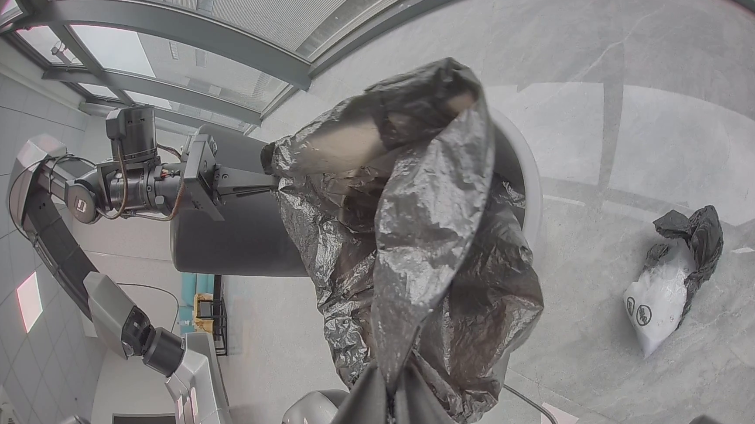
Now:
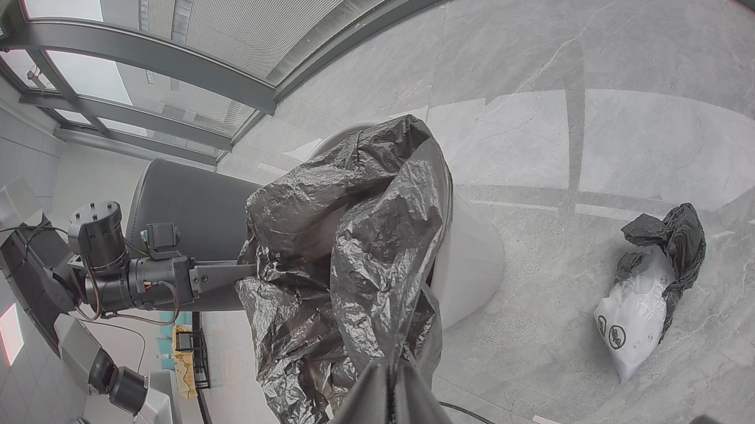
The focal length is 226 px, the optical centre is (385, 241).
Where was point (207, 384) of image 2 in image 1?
[224, 352]
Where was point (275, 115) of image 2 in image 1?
[309, 91]
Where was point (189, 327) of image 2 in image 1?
[210, 296]
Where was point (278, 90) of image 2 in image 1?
[313, 66]
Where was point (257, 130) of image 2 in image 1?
[288, 105]
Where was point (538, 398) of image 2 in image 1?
[565, 372]
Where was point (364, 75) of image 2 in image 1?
[408, 55]
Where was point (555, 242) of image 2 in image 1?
[592, 228]
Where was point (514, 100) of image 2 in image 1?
[562, 93]
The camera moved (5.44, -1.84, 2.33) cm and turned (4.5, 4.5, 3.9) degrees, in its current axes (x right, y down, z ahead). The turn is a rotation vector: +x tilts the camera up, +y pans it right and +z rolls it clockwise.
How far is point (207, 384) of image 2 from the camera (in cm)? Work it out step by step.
Same point in image 1: (224, 352)
Lens distortion: too large to triangulate
Depth: about 231.0 cm
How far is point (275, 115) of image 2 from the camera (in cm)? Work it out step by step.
Same point in image 1: (309, 91)
Lens distortion: too large to triangulate
Depth: about 118.5 cm
